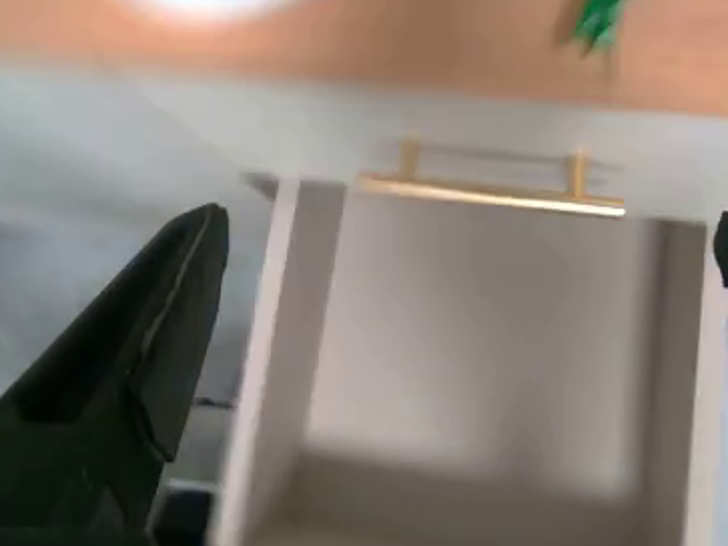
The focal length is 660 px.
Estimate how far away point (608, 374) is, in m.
0.618
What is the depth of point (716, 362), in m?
0.469
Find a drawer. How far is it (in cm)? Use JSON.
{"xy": [474, 452], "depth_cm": 61.4}
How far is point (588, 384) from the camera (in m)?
0.618
